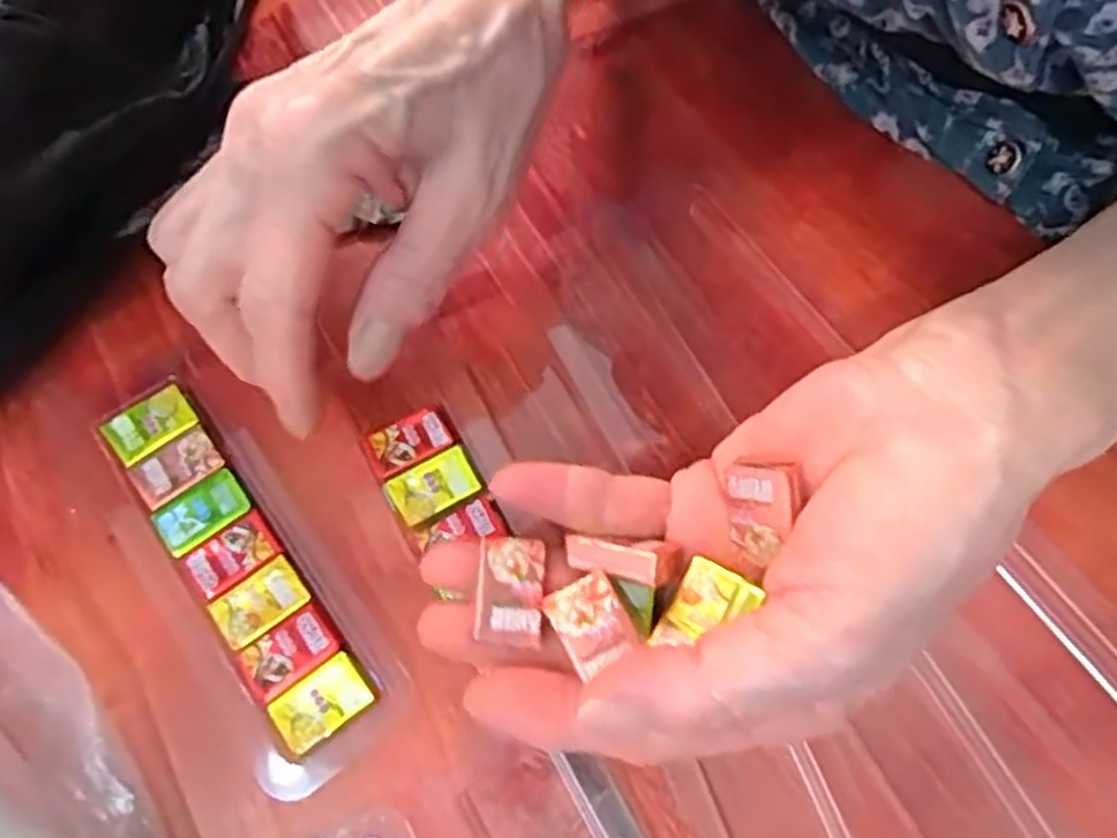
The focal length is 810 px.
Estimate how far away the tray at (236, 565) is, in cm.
23.9
